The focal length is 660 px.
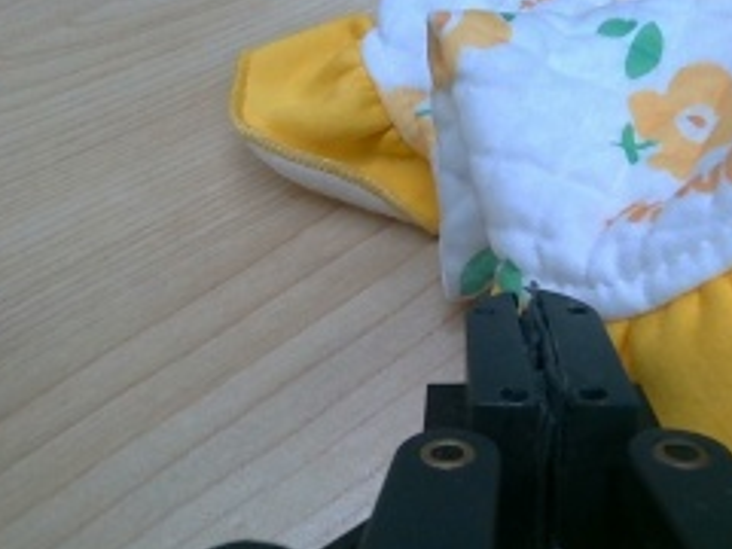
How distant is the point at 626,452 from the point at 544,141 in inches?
1.94

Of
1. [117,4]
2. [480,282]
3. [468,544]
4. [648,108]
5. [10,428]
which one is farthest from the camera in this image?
[117,4]

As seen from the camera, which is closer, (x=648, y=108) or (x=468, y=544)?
(x=468, y=544)

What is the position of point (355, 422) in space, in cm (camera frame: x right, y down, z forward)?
(-0.2, 3.0, 13.5)

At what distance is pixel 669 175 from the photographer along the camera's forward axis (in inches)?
3.62

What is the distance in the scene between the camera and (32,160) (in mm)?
181

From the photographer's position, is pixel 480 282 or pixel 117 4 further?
pixel 117 4

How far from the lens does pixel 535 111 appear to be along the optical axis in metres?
0.099

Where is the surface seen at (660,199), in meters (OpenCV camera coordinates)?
(0.042, -0.011, 0.090)

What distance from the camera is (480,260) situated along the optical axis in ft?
0.380

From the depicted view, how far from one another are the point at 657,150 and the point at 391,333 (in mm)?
69

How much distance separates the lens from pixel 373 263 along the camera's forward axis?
0.153 m

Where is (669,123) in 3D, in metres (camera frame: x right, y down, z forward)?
(0.046, -0.023, 0.095)

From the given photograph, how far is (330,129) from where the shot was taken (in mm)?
155

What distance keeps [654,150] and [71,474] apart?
12.5 cm

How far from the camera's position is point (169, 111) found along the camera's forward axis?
184 millimetres

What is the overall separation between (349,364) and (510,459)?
0.231ft

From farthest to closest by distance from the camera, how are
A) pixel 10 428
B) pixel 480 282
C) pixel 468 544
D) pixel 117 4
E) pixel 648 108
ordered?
pixel 117 4 → pixel 10 428 → pixel 480 282 → pixel 648 108 → pixel 468 544

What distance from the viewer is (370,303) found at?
5.82 inches

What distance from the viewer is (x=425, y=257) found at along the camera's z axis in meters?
0.152

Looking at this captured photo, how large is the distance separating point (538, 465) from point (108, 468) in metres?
0.097

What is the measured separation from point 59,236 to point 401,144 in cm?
8.4

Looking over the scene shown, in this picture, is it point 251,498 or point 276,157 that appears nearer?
point 251,498
